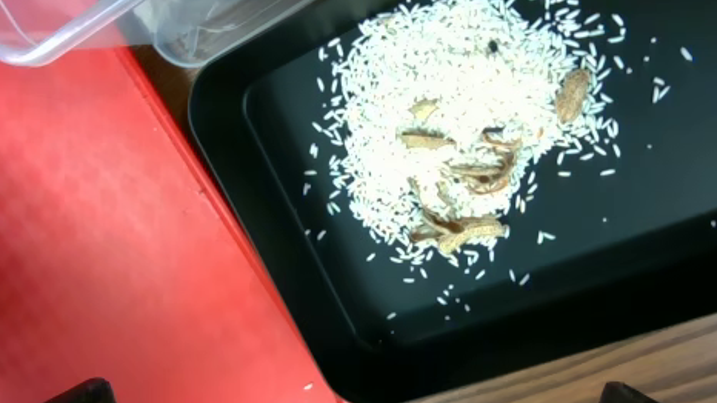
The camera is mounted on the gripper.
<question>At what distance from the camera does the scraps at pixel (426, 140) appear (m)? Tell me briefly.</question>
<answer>0.241 m from the camera.</answer>
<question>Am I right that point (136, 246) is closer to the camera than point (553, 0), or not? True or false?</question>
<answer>false</answer>
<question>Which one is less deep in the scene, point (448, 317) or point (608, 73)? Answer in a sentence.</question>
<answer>Point (608, 73) is closest.</answer>
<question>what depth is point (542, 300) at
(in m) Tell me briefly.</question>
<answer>Approximately 0.258 m.</answer>
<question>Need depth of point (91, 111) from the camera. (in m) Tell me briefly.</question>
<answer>Depth: 0.277 m.</answer>
